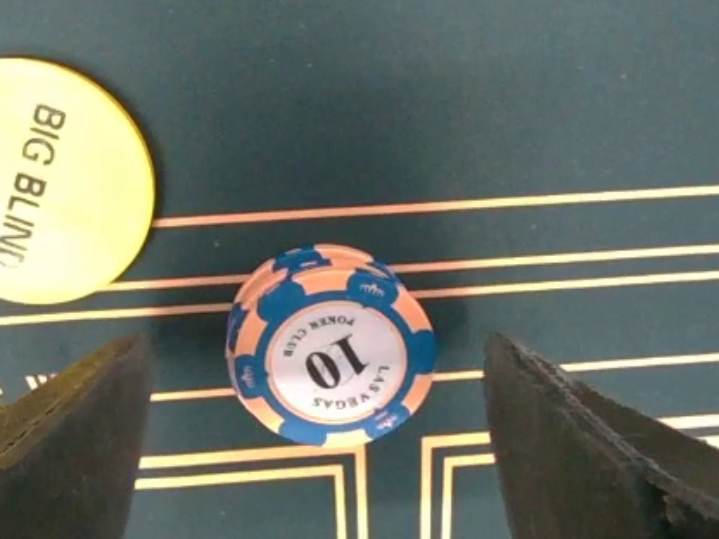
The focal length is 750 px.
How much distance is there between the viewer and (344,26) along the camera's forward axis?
137 millimetres

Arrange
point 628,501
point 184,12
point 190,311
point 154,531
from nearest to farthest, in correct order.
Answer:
1. point 628,501
2. point 184,12
3. point 190,311
4. point 154,531

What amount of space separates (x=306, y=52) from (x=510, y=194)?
50 mm

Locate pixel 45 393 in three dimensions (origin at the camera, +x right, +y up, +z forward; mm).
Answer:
(-46, -18, 107)

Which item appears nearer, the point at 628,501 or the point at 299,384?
the point at 628,501

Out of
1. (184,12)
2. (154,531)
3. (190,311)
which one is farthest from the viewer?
(154,531)

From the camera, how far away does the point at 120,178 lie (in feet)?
0.456

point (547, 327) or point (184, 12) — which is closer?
point (184, 12)

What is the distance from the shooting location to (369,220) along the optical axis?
0.152m

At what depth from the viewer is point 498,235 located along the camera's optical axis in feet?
0.512

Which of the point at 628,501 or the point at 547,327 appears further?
the point at 547,327

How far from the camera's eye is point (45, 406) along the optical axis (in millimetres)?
101

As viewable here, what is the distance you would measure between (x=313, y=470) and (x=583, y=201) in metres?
0.085

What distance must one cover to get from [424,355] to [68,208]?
74mm

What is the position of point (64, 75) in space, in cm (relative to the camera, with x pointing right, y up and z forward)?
(-5.3, 3.5, 13.1)

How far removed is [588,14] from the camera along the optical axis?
0.141m

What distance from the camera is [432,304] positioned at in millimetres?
161

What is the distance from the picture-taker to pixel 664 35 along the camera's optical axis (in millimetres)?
144

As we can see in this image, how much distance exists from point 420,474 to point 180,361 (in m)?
0.062

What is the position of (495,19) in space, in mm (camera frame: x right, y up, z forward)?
(25, 46, 139)

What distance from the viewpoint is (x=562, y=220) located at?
156 millimetres
